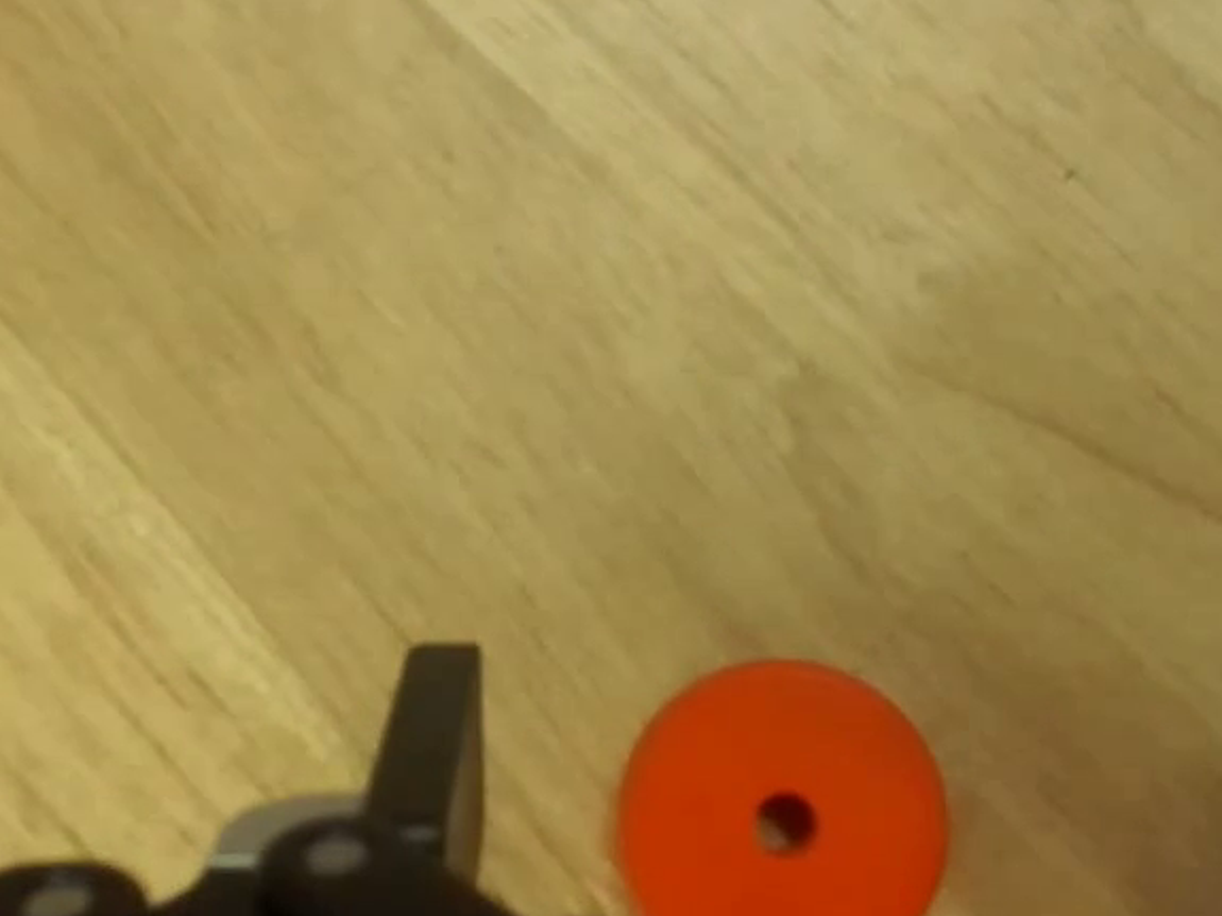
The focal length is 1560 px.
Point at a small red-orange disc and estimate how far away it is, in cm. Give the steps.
Pixel: (778, 815)
Edge pixels: (619, 827), (946, 827)
Span in the image = 946 − 619 = 327 px
True span ≈ 3.6 cm
Depth = focal length × true span / span in the image = 1560 × 3.6 / 327 = 17.2 cm
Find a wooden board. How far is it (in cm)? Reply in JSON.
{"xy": [98, 230], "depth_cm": 18.8}
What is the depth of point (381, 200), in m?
0.188
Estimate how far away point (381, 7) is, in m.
0.190
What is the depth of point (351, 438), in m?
0.186
